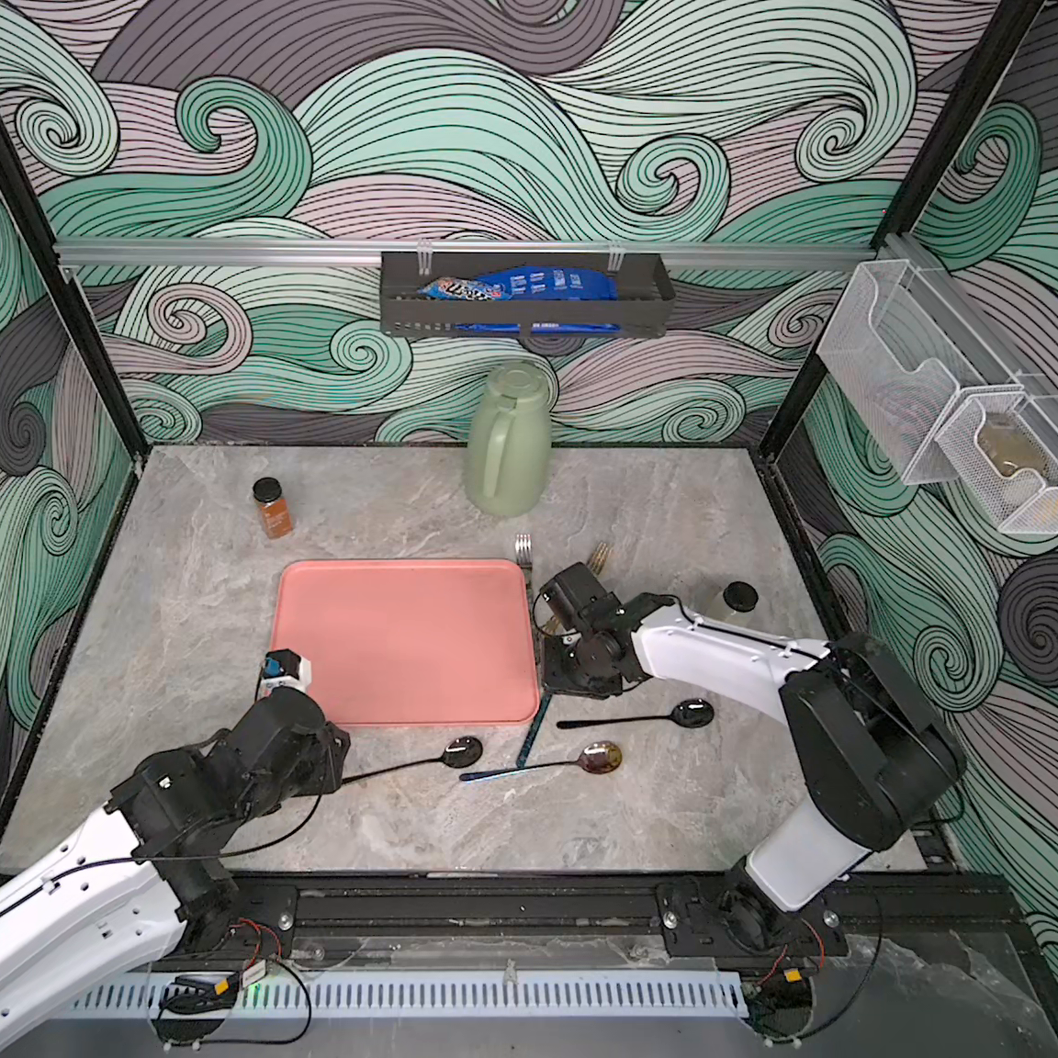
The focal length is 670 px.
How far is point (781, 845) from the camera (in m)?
0.60
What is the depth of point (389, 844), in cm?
80.6
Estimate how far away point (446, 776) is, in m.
0.86
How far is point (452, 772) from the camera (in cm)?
86.2
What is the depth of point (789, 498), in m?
1.24
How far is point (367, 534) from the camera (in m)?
1.11
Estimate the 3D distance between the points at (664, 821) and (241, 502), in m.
0.80
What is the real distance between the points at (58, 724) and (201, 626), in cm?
21.8
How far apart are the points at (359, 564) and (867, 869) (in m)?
0.77
